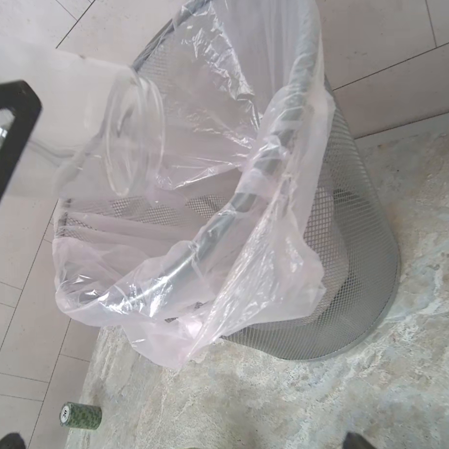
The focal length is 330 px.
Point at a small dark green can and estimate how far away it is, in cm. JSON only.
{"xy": [80, 416], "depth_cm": 60.1}
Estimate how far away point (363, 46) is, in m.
0.358
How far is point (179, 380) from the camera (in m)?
0.529
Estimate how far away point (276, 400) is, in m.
0.404
